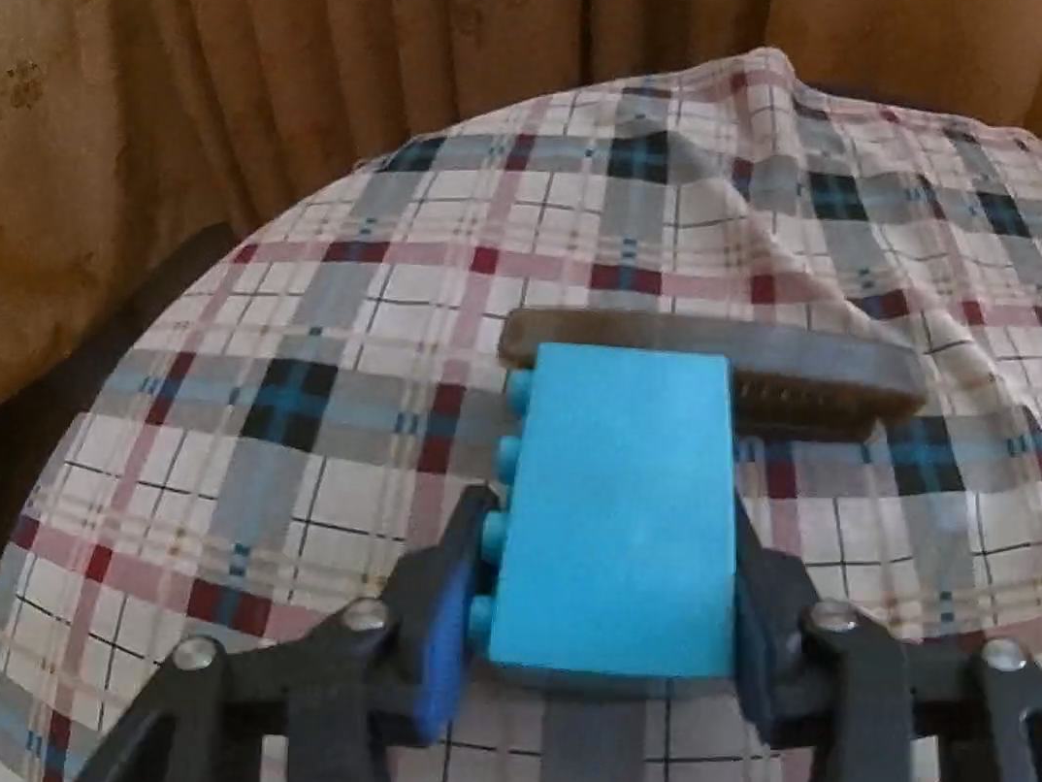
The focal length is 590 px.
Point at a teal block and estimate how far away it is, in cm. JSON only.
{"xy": [617, 546], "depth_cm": 9.3}
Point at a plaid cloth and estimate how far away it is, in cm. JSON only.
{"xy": [300, 424], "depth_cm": 13.1}
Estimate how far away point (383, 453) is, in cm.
13.0
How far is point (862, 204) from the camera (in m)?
0.197
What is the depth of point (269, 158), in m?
0.804
